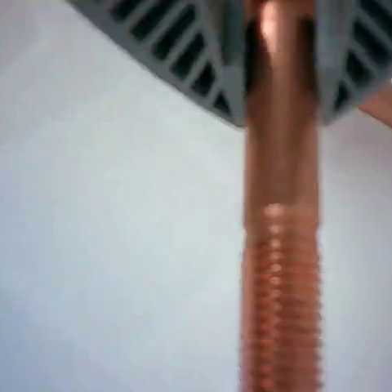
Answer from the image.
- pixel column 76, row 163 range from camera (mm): 221
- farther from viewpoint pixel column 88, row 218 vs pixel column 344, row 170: pixel column 88, row 218
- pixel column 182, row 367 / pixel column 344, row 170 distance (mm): 163
